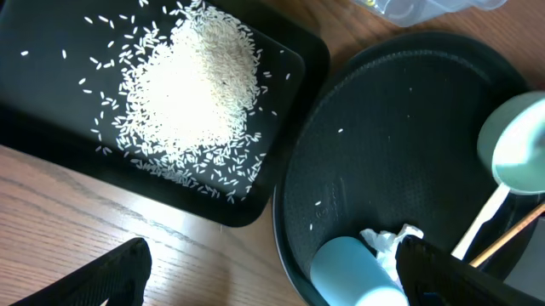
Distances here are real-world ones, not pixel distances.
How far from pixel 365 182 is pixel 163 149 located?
0.218 m

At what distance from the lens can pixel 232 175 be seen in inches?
11.02

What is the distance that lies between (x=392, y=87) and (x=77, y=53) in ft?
1.003

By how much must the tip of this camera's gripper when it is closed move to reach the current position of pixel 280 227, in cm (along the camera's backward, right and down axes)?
(-19.5, 0.7, 4.4)

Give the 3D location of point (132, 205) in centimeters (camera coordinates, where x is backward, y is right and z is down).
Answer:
(-26.6, -13.8, 5.0)

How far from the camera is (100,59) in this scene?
0.238 metres

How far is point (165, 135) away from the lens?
10.22 inches

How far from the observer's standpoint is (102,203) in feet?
0.853

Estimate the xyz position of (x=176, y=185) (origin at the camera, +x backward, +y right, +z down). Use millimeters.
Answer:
(-268, -95, 31)

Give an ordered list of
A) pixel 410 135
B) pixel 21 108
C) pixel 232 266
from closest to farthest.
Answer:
pixel 21 108, pixel 232 266, pixel 410 135

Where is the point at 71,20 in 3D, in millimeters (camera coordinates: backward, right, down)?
(-229, -171, -111)

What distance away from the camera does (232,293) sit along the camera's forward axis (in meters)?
0.303

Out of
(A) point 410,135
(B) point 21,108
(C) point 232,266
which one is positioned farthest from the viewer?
(A) point 410,135

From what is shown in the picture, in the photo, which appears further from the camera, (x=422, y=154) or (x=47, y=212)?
(x=422, y=154)

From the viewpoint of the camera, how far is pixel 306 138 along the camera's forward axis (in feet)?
0.946

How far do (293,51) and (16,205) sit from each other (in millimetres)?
290

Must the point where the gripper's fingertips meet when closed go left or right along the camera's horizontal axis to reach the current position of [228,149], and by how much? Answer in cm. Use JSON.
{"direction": "left", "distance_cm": 4.5}

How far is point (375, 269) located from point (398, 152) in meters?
0.134

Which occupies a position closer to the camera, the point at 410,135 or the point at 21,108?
the point at 21,108

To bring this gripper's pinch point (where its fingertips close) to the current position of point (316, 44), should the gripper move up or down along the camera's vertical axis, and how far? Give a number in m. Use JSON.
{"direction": "up", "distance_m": 0.131}

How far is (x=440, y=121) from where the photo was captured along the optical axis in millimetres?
326

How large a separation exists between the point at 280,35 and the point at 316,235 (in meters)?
0.214

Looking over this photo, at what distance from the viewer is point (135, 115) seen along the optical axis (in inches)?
9.88

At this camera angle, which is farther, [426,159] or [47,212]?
[426,159]

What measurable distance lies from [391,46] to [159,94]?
0.236 meters

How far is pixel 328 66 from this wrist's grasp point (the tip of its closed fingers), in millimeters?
193

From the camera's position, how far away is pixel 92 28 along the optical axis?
233 millimetres
